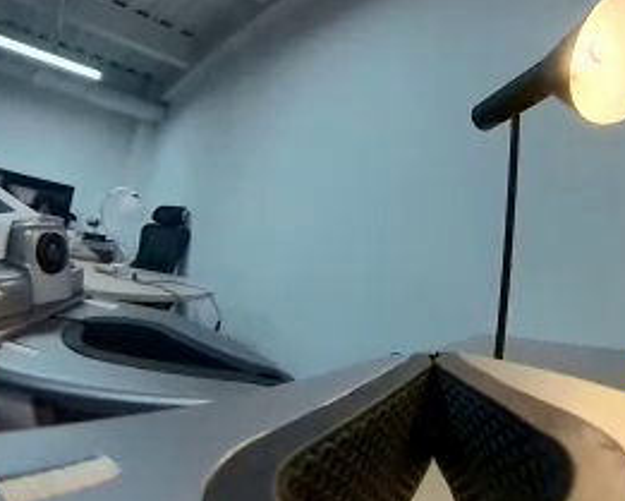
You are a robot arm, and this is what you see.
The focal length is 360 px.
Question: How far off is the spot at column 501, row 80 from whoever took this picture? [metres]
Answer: About 1.1 metres.

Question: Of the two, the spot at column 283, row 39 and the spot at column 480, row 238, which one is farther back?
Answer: The spot at column 283, row 39.

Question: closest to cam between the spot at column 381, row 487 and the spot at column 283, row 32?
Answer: The spot at column 381, row 487.

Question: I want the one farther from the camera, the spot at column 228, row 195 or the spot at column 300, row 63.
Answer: The spot at column 228, row 195.

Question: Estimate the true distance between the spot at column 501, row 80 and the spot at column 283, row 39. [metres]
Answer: About 1.9 metres.

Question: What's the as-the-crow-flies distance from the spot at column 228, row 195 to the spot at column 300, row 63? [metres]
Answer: About 1.1 metres.

